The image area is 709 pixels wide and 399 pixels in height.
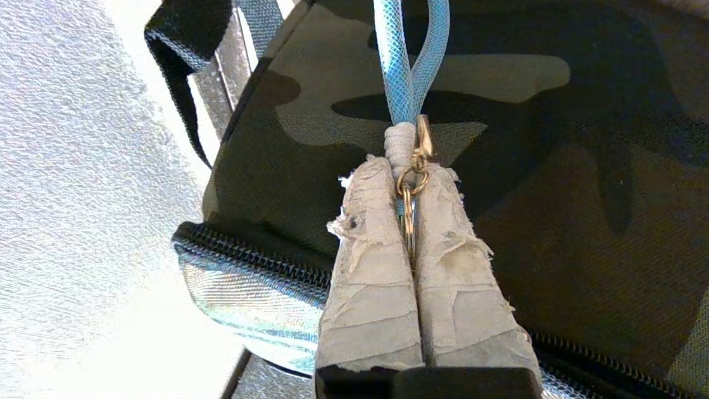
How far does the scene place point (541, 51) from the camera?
0.515 ft

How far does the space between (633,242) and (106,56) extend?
243 millimetres

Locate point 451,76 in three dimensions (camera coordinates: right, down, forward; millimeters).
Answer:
(36, -46, 152)

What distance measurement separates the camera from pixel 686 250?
0.418 feet

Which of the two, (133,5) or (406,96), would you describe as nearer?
(406,96)

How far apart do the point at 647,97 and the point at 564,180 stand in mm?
59

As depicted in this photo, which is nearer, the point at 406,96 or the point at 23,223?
the point at 406,96

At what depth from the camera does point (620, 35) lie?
16.4cm

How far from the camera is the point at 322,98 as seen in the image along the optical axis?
0.153 meters

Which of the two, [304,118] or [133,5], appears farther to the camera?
[133,5]

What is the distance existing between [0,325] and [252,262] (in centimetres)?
16.9

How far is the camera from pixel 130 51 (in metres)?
0.218

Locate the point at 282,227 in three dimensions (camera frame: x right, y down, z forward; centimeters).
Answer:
(-2.3, 0.9, 13.2)

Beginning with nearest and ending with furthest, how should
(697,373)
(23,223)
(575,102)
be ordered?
(697,373), (575,102), (23,223)

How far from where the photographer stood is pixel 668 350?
0.113m

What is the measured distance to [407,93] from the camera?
0.117 meters

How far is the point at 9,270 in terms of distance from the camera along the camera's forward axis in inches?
7.74

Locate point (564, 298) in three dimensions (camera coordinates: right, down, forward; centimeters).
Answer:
(6.3, 3.0, 11.9)

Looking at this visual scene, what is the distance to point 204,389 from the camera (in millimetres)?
561

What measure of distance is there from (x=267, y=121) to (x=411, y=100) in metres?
0.057

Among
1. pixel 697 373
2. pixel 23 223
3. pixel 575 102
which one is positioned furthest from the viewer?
pixel 23 223

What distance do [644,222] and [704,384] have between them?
0.049 meters

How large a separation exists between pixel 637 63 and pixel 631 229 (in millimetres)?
76
